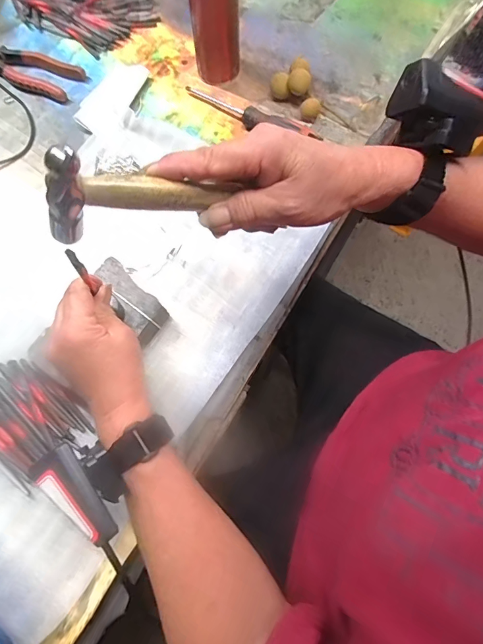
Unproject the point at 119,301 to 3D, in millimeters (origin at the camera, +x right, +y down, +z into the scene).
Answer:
(-121, -20, 383)

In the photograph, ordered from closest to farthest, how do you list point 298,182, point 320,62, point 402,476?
point 298,182 < point 402,476 < point 320,62

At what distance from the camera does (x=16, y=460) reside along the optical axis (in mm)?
359

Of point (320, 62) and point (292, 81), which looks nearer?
point (292, 81)

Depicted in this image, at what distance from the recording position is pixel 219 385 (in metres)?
0.386

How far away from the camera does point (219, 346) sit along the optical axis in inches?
15.65

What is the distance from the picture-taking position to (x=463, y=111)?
24.0cm

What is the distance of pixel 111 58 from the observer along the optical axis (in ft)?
1.808

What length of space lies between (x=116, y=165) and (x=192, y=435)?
0.336m

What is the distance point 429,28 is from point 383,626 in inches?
27.70

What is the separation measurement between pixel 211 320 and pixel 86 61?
1.454ft

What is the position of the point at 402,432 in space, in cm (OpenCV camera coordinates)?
(11.6, 8.0, 29.0)

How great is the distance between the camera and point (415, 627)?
17.4cm

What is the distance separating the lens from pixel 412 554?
20.4 cm

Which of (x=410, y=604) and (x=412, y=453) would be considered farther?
(x=412, y=453)

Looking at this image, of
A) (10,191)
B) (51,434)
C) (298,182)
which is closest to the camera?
(298,182)

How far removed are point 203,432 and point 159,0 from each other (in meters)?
0.646

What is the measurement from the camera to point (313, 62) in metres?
0.546

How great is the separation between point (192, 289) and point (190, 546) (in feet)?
0.819

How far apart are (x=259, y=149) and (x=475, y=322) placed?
981mm

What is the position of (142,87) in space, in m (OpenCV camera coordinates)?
(-0.138, -0.326, 0.534)

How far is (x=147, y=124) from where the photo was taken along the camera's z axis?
1.631 ft

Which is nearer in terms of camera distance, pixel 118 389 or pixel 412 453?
pixel 412 453
